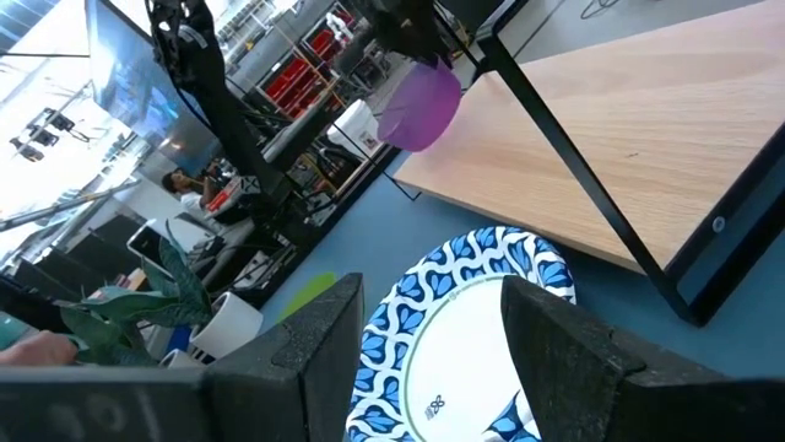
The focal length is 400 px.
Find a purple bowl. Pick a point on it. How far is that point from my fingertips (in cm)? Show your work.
Where the fingertips would meet: pixel (435, 290), depth ≈ 10.9 cm
Purple bowl: pixel (421, 109), depth ≈ 46.5 cm
Forward = object depth - fingertip depth = 46.5 - 10.9 = 35.6 cm
Right of the fingertips ≈ 1.8 cm
Down from the fingertips ≈ -15.2 cm
Total distance = sqrt(forward^2 + right^2 + down^2) = sqrt(35.6^2 + 1.8^2 + (-15.2)^2) = 38.8 cm
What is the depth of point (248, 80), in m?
4.349
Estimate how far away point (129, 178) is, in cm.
380.6
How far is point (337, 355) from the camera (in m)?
0.076
